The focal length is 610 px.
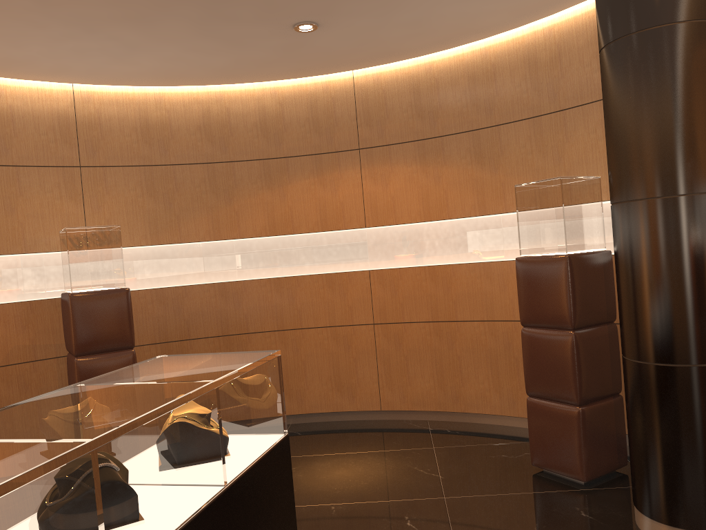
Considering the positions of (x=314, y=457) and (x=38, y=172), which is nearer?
(x=314, y=457)

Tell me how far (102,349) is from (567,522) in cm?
349

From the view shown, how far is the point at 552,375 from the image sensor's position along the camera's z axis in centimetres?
404

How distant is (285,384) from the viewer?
5953 millimetres

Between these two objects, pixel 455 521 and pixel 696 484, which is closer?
pixel 696 484

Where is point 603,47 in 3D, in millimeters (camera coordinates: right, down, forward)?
(1341, -1164, 3272)

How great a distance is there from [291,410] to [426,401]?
1314 mm

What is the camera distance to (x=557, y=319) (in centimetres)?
398

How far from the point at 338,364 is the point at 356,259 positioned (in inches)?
40.7

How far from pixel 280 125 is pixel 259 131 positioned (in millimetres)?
213

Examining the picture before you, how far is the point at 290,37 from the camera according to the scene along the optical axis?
185 inches

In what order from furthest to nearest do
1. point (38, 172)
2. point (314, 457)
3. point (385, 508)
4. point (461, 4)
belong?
point (38, 172), point (314, 457), point (461, 4), point (385, 508)

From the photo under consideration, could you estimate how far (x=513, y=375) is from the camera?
5.24 m

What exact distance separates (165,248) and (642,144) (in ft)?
13.9

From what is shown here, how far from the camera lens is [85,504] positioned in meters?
1.44

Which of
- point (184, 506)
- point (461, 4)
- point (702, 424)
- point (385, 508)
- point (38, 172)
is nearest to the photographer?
point (184, 506)

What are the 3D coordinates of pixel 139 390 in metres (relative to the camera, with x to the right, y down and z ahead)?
(-0.71, 0.42, 2.05)

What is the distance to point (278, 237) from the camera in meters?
5.93

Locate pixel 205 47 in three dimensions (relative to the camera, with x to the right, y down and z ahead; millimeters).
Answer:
(-1148, -1689, 4747)

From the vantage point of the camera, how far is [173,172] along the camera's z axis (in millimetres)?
5786

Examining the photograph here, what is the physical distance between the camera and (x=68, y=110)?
5.43m

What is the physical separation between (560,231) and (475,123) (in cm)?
171

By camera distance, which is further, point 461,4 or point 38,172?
point 38,172
